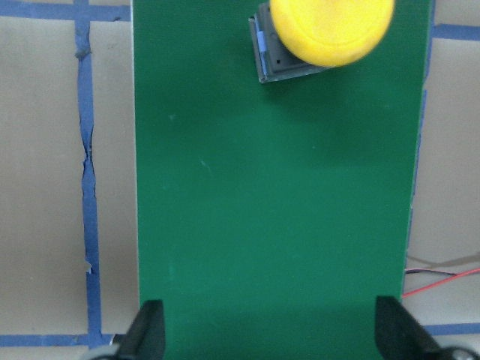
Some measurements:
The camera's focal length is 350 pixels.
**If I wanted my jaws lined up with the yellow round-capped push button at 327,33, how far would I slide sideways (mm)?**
right: 16 millimetres

